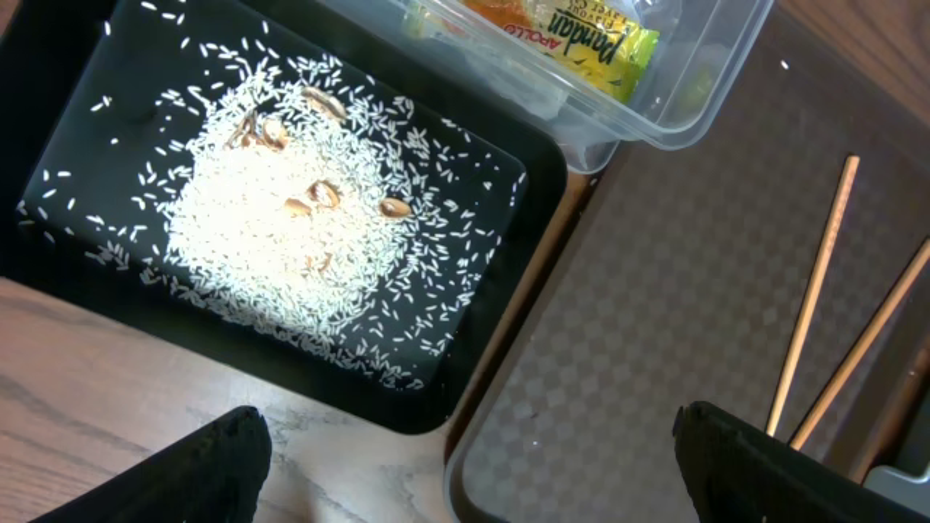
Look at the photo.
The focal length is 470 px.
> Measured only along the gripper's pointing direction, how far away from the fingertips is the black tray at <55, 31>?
18.8 cm
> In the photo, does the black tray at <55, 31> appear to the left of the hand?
yes
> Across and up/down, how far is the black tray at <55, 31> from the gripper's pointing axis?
left 20.4 cm and up 7.3 cm
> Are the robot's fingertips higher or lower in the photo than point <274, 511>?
higher
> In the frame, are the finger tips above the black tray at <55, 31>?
no
